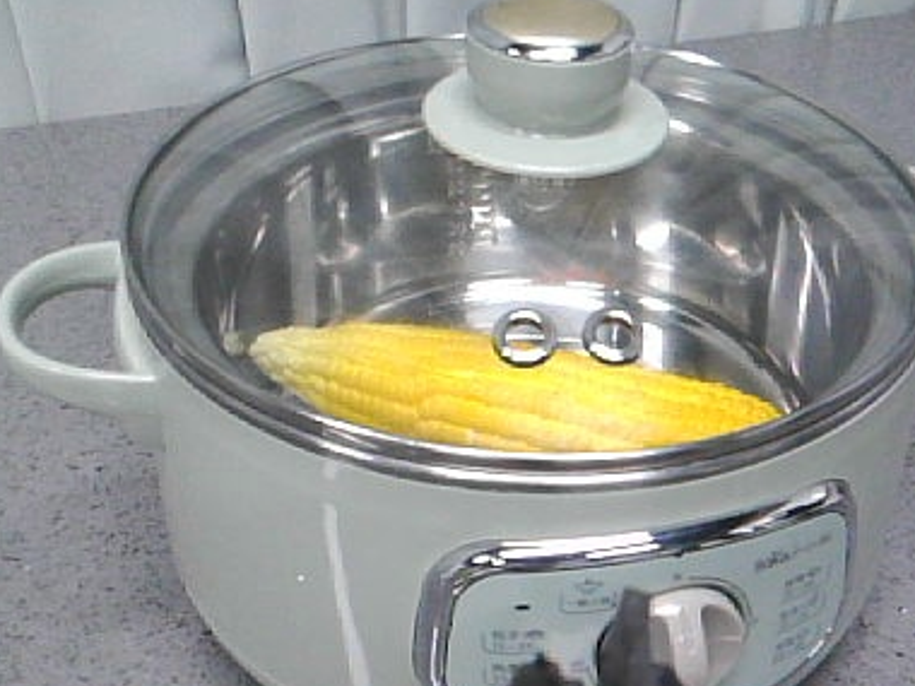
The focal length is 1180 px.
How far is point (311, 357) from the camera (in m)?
0.376
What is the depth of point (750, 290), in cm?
41.0
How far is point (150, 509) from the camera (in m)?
0.443
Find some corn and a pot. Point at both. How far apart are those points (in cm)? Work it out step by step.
Corn: pixel (424, 383), depth ≈ 36.3 cm
Pot: pixel (533, 174), depth ≈ 31.2 cm
Difference in the image plane ≈ 6.3 cm
Depth difference = 36.3 - 31.2 = 5.1 cm
Distance = sqrt(difference in the image plane^2 + depth difference^2) = sqrt(6.3^2 + 5.1^2) = 8.1 cm
